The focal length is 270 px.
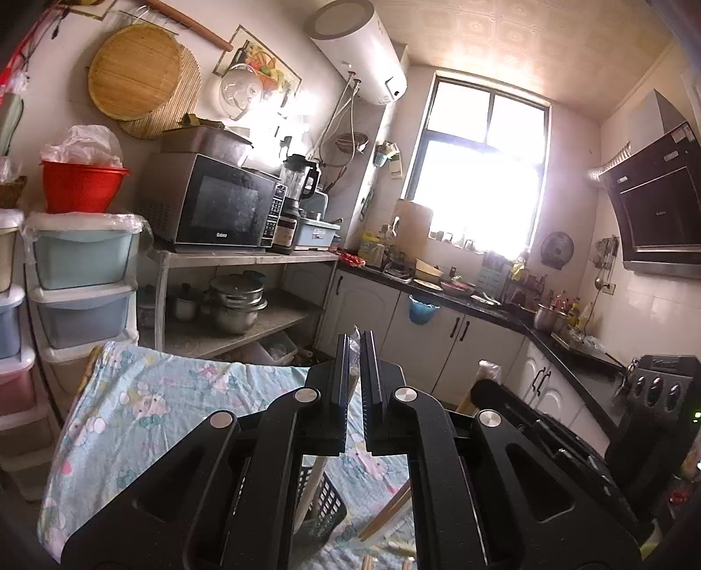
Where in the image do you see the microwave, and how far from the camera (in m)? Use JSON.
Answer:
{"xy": [219, 211], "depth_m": 0.751}

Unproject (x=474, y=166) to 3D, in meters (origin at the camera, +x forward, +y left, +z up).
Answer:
(1.953, -1.042, 0.945)

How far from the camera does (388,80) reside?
143.0 centimetres

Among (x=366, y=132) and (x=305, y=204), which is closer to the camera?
(x=305, y=204)

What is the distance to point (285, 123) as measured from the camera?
132.6 cm

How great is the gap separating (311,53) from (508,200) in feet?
5.927

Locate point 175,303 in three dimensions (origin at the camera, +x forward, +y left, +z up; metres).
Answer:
(0.920, 0.698, -0.095)

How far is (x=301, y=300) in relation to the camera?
1.726 meters

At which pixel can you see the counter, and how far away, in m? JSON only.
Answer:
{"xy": [456, 294], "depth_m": 1.623}

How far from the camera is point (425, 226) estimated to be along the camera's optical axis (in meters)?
2.023

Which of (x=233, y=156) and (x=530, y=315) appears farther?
(x=530, y=315)

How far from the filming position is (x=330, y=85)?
1.500 metres

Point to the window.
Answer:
[478,176]

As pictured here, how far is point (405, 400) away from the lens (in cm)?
7.5

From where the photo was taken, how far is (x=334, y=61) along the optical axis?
1244 mm

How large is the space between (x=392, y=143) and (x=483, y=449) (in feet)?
7.600

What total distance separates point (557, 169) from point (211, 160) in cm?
237.4

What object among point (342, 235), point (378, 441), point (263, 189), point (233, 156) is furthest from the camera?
point (342, 235)

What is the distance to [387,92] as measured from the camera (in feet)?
5.107

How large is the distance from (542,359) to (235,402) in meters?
1.285
